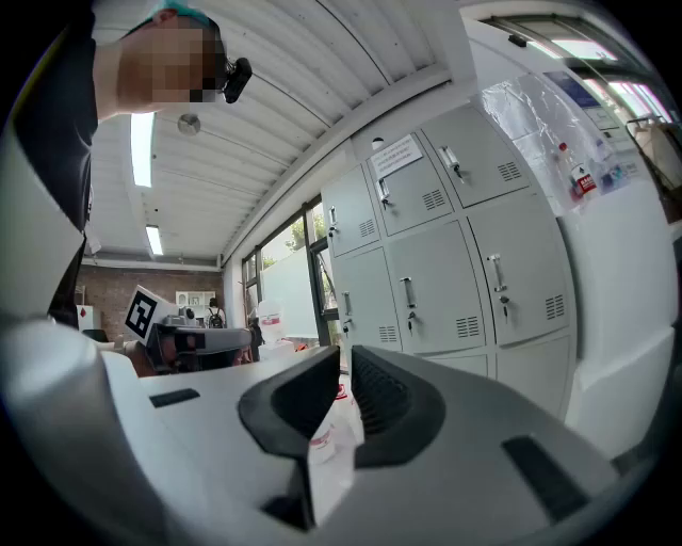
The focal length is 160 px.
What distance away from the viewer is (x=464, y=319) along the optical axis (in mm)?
431

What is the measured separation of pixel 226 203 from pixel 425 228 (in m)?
2.90

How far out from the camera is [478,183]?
40.7 centimetres

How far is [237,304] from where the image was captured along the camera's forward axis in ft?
11.36

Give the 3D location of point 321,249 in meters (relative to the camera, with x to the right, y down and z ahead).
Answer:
(-0.279, -0.267, 2.055)

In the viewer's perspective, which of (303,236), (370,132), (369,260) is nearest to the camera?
(369,260)

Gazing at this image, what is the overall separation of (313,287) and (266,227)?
5.189 ft

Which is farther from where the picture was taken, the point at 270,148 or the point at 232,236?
the point at 232,236

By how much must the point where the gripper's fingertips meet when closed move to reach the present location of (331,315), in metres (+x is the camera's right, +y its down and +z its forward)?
(-0.119, 0.474, 1.711)

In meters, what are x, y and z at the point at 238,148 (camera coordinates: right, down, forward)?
(-1.186, -1.370, 1.375)

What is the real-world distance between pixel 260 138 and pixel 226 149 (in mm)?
424

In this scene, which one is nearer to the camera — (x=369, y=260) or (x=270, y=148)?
(x=369, y=260)

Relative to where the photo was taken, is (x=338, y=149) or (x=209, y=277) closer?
(x=338, y=149)

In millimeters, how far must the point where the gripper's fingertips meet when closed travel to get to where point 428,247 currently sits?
533

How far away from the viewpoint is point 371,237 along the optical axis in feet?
2.21

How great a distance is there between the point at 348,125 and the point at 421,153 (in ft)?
3.98

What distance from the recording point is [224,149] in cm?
131.4

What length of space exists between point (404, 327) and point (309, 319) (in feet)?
5.77

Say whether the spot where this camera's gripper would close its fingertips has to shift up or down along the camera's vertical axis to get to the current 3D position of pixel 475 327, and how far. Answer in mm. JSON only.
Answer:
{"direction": "down", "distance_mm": 130}

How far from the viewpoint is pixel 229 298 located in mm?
3598

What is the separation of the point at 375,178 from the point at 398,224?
0.26 meters

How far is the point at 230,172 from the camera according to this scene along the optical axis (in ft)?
5.41

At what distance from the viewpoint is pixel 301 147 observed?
1637mm

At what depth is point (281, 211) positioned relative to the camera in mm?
2344

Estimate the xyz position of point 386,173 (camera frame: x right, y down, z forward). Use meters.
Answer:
(0.192, -0.426, 0.638)

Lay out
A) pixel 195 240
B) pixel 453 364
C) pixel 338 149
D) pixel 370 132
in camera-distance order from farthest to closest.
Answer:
pixel 195 240 > pixel 338 149 > pixel 370 132 > pixel 453 364

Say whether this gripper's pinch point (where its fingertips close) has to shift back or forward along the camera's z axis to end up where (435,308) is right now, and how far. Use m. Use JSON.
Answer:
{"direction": "forward", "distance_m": 0.387}
